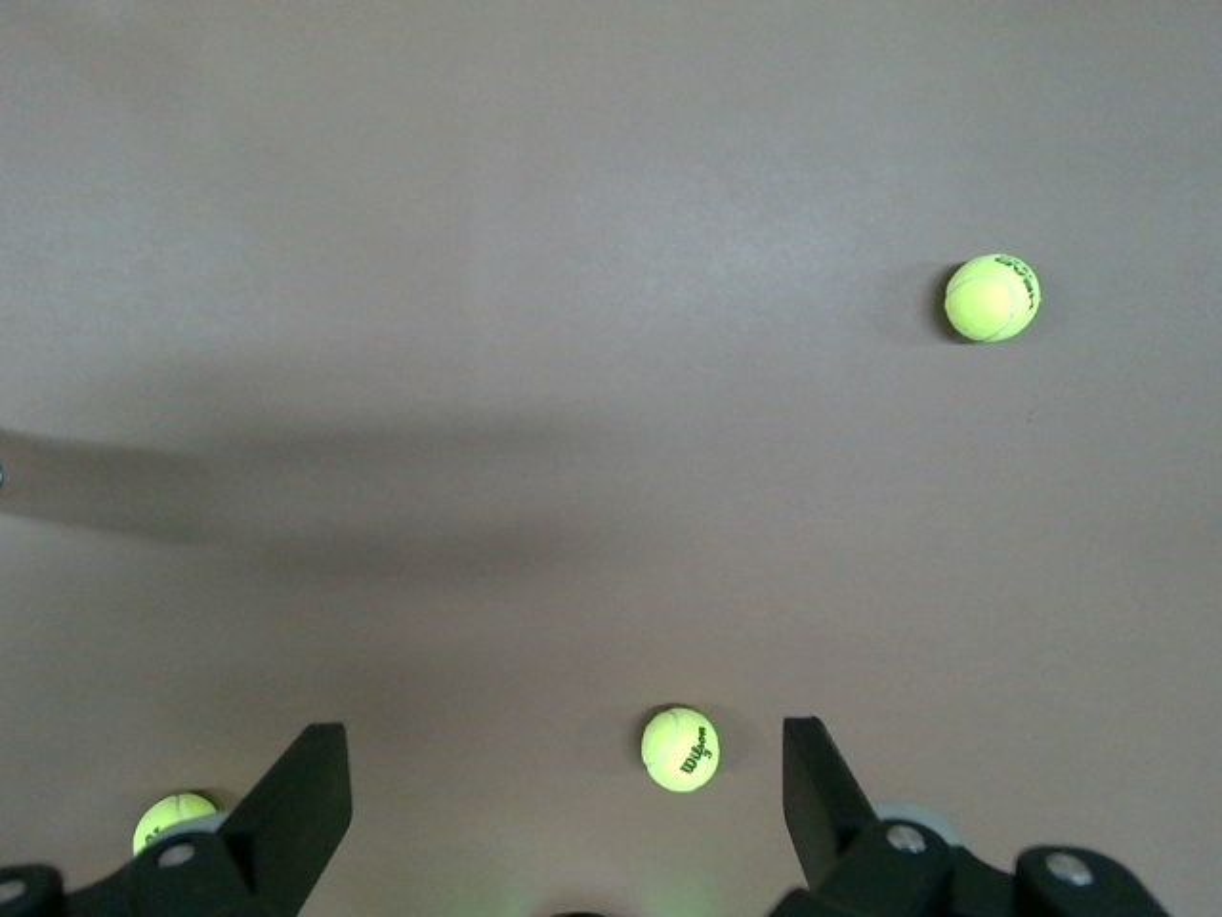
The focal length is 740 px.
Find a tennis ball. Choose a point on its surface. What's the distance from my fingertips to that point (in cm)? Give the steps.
Where the fingertips would meet: pixel (566, 730), depth ≈ 16.4 cm
Tennis ball: pixel (995, 287), depth ≈ 54.1 cm
Forward = object depth − fingertip depth = 54.1 − 16.4 = 37.7 cm
Right of the fingertips ≈ 29.1 cm
Down from the fingertips ≈ -18.8 cm
Total distance = √(forward² + right² + down²) = √(37.7² + 29.1² + (-18.8)²) = 51.2 cm
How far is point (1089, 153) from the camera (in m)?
0.576
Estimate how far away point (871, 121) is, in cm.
57.4
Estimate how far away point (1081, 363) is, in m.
0.608
